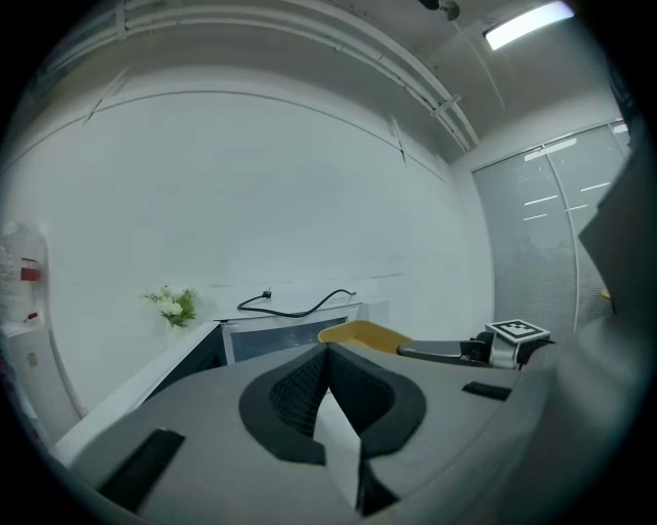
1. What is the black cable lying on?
The black cable is lying on top of a white-framed, box-like object.
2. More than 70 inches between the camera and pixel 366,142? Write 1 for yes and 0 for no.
0
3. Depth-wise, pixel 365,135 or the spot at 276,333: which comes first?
the spot at 276,333
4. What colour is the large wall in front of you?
White
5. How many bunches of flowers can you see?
One
